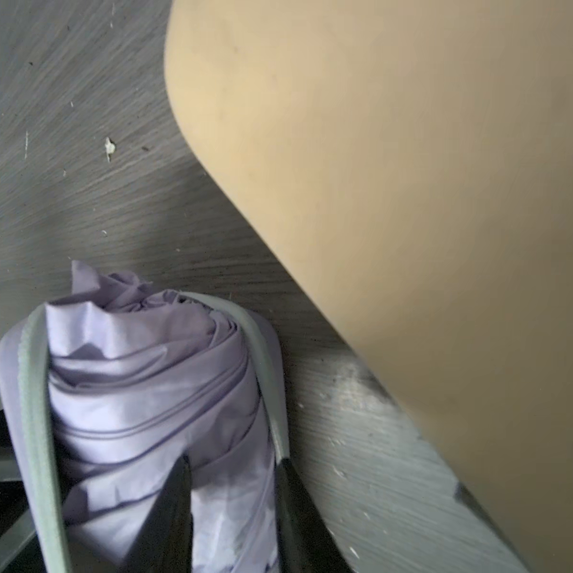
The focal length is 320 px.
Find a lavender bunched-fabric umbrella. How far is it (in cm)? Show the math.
Position in the image: (153, 395)
Edges: (52, 422), (266, 413)
Size in the image = √((266 - 52)² + (422 - 413)²) = 214 px
Real size ≈ 6.2 cm
Depth = focal length × real size / size in the image = 320 × 6.2 / 214 = 9.3 cm
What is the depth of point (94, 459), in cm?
8.7
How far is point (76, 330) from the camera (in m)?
0.084
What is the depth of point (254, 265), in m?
0.126
